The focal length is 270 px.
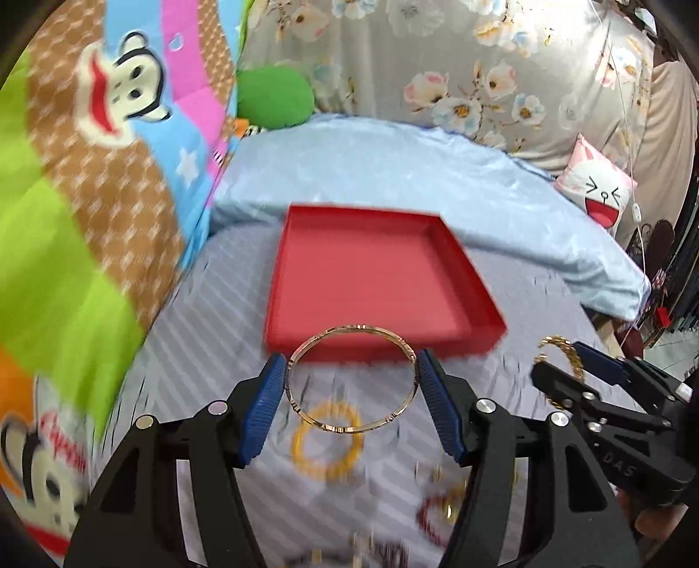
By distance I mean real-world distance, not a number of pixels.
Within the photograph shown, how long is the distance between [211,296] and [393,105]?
1055mm

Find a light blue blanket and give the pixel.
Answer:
(415, 174)

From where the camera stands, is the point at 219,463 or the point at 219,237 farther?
the point at 219,237

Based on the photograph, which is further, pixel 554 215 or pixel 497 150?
pixel 497 150

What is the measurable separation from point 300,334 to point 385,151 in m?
0.616

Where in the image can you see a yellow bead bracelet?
(328, 441)

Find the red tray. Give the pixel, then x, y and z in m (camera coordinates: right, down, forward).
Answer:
[371, 279], at (0.030, -0.006, 0.353)

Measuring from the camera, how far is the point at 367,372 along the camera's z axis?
0.828 ft

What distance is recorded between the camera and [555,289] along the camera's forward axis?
0.393 metres

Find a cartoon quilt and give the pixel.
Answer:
[88, 196]

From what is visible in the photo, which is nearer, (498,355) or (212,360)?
(212,360)

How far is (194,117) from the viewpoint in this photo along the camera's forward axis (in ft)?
1.129

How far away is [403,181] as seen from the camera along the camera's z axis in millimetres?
539

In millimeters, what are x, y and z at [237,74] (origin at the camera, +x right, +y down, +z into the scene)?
(-399, -744, 680)

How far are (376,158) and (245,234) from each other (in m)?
0.413

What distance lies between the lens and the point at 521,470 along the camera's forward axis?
174 millimetres

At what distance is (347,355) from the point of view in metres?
0.240

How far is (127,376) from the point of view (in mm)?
200

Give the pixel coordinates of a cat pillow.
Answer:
(599, 192)

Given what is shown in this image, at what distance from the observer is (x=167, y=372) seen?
0.708ft

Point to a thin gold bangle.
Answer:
(302, 408)

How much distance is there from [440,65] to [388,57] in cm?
20.8

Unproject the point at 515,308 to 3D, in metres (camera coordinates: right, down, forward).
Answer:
(0.244, 0.036, 0.342)
